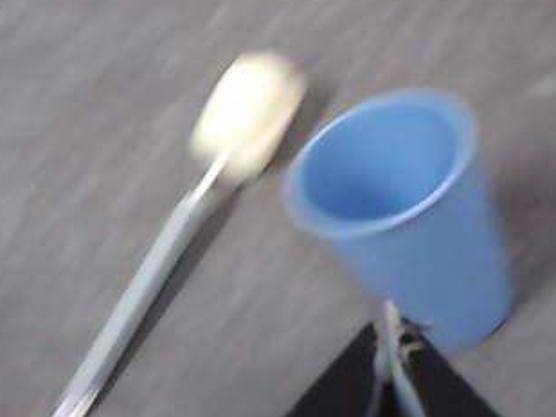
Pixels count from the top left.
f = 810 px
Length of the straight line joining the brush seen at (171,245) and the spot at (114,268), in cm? 5.9
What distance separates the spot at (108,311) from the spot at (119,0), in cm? 45.9
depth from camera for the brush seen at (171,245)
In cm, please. 52.2
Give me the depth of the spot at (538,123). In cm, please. 46.7
